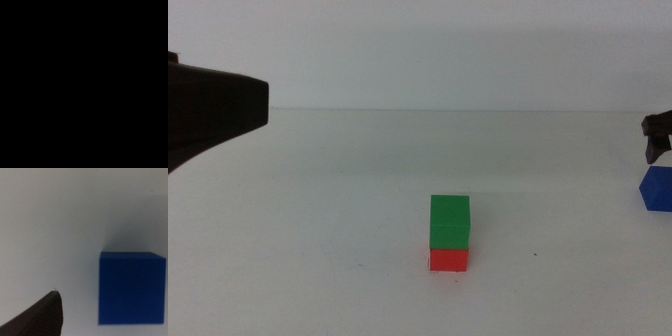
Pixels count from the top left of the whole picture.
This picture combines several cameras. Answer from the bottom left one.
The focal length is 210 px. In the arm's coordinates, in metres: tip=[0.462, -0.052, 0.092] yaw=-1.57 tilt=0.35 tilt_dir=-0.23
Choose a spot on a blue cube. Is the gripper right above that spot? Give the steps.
Blue cube: at (132, 287)
Where the gripper would land: (119, 297)
Offset right in the picture ≈ 0.010 m
Offset up in the picture ≈ 0.007 m
Picture right, in the arm's axes = (cos(yaw), sin(yaw)) = (cos(-1.57), sin(-1.57)) = (0.001, -1.000)
Picture up, in the arm's axes = (-sin(yaw), cos(yaw)) = (1.000, 0.001)
Move = offset right * picture right + offset up * picture up = 0.010 * (0.001, -1.000) + 0.007 * (1.000, 0.001) = (0.007, -0.010) m
Target = tip + move = (0.462, -0.052) + (0.007, -0.010) = (0.469, -0.062) m
Length of the move = sqrt(0.007^2 + (-0.010)^2) = 0.012 m
Lined up (within 0.02 m)? 0.012 < 0.02, so yes
